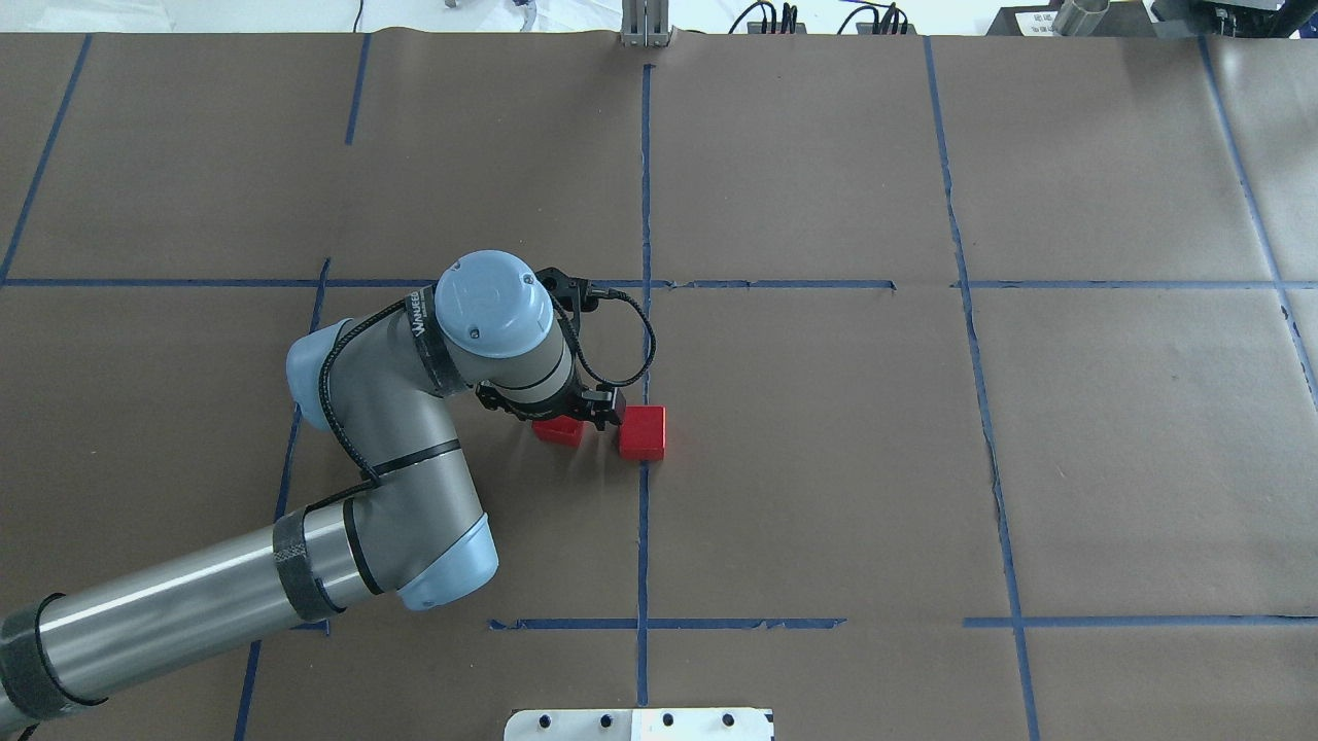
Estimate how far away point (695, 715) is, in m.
0.71
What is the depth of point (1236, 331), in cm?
88.6
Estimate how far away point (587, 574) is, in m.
0.77
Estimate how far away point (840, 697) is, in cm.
73.3
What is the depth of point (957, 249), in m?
0.92
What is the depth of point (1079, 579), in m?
0.78
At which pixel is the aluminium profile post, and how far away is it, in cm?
(645, 24), 99.2 cm
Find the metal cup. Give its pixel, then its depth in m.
(1075, 18), 1.075 m
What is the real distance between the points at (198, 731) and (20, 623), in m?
0.32
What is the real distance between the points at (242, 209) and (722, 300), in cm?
63.1
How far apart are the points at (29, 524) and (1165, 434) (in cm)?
127.5
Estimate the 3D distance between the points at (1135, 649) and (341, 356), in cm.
82.1
